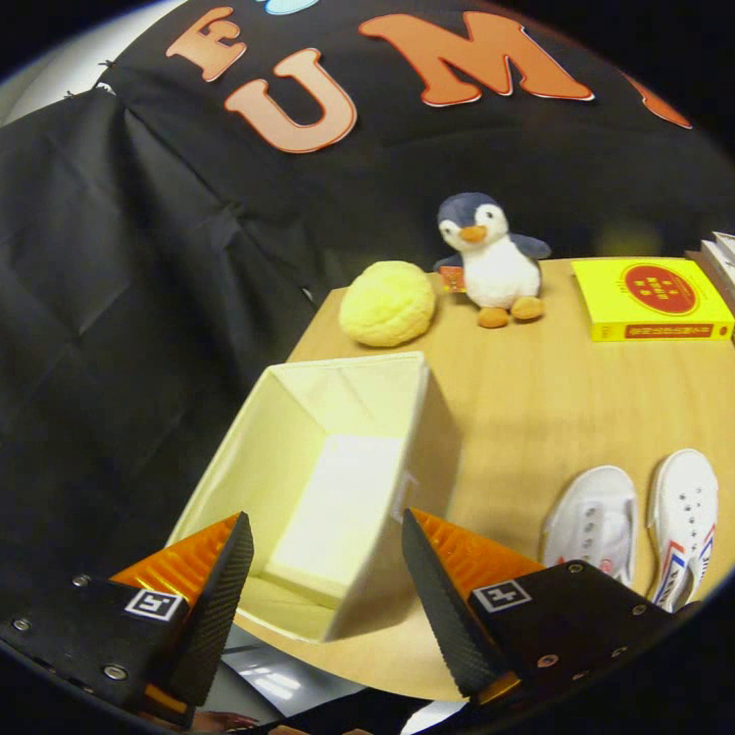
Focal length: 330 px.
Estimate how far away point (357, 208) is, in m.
0.720
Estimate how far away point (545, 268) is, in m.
0.476
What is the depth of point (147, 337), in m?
0.786
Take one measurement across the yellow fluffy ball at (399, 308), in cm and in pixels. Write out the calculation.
Physical span ≈ 14.5 cm
Edges: (346, 291), (432, 319)
Span in pixels = √((432 − 346)² + (319 − 291)²) = 90 px
